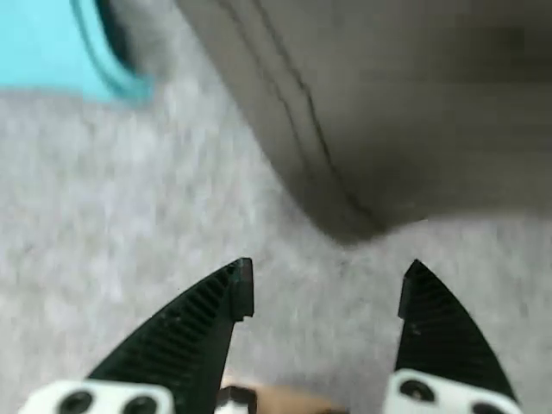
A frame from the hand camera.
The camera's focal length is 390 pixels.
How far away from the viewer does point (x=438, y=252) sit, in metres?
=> 0.140 m.
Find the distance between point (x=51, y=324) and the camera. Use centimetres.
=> Estimated at 15.6 cm.
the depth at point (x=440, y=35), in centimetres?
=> Somewhere near 10.1 cm.
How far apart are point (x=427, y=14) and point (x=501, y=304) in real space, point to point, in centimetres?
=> Close to 11.6 cm.
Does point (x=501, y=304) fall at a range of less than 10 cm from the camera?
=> no
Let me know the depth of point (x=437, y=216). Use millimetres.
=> Close to 132 mm.
